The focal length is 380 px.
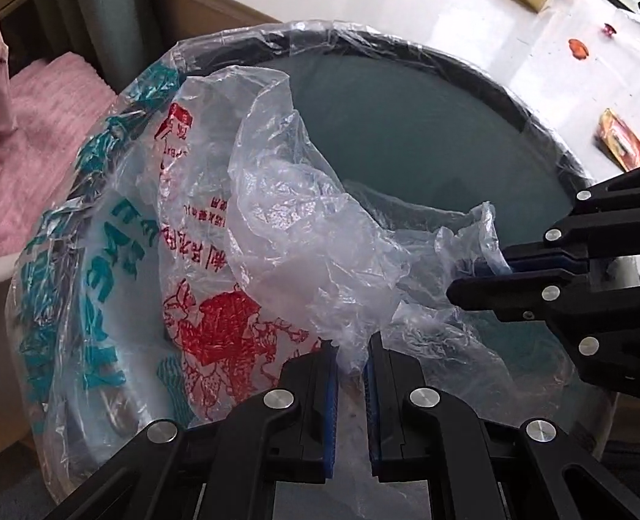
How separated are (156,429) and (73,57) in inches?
17.44

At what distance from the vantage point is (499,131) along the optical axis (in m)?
0.180

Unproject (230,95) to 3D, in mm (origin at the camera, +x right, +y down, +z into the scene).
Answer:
(-40, -69, 147)

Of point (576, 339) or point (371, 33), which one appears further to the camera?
point (371, 33)

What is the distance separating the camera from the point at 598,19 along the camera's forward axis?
1.544 ft

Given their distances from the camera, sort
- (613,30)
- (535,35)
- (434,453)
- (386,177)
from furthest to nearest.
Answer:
(613,30) → (535,35) → (386,177) → (434,453)

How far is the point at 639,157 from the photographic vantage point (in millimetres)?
316

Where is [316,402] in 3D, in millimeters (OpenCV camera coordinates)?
(-1, 34, 85)

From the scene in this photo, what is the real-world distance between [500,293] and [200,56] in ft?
0.549

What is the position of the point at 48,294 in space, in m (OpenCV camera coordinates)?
(-0.091, 0.013, 0.101)

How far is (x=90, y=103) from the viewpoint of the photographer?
0.325m

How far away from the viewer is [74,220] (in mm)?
116

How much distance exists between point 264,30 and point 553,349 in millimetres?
199

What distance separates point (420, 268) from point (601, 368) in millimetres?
93

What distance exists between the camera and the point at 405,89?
19.1 centimetres

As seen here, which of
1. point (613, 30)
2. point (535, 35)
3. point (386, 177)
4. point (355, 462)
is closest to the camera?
point (355, 462)

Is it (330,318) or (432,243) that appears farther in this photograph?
(432,243)

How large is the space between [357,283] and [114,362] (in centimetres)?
9.6

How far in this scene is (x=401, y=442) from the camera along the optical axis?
7.2 cm

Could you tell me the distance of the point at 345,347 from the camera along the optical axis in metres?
0.114

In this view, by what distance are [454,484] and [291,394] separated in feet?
0.139

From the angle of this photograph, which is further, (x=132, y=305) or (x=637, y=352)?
(x=132, y=305)

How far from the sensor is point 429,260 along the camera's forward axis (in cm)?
16.9
